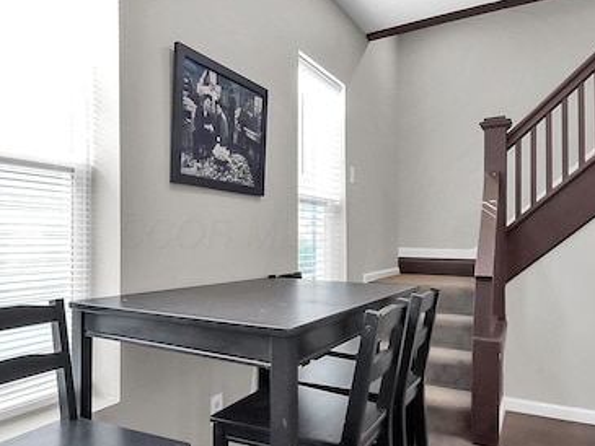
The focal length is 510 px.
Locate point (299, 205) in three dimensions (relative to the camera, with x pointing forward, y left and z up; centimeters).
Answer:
(307, 0, 10)

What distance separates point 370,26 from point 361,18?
7.0 inches

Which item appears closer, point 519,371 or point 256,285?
point 256,285

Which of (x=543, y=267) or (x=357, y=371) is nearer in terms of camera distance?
(x=357, y=371)

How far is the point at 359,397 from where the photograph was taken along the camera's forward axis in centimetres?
132

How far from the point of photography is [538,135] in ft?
14.3

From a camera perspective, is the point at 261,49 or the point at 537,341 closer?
the point at 261,49

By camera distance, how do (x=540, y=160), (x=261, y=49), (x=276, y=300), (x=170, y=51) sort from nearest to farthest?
1. (x=276, y=300)
2. (x=170, y=51)
3. (x=261, y=49)
4. (x=540, y=160)

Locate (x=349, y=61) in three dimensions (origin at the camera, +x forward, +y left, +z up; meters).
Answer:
(3.74, -0.35, 1.14)

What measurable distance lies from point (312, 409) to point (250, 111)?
141 centimetres

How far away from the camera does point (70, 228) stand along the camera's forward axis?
1.66 meters

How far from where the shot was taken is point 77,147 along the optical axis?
5.54ft

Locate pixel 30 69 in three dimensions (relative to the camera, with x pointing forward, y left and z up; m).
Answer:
(1.52, 0.84, 0.49)

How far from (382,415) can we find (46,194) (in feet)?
4.08

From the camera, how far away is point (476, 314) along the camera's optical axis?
306 cm

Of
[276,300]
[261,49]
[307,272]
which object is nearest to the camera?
[276,300]

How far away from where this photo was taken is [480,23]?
482 centimetres

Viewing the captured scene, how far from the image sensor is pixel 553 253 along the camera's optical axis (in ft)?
11.7

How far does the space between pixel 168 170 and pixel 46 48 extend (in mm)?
596

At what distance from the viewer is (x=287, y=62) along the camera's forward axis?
2858 mm

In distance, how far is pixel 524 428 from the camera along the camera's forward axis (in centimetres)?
327

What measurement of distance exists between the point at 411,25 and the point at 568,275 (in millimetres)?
1998

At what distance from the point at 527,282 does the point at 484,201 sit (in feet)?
2.21
